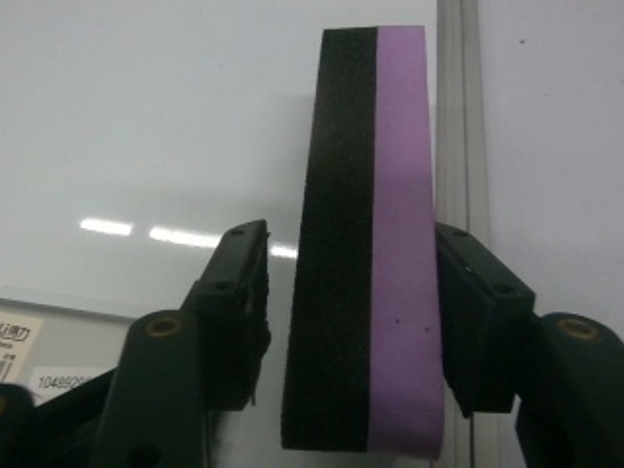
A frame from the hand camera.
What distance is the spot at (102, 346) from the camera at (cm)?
12.7 centimeters

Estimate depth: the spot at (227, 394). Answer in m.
0.077 meters

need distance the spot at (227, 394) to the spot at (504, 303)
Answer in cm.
5.0 centimeters

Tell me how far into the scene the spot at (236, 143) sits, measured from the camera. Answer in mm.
169 millimeters

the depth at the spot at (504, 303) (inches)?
2.7 inches

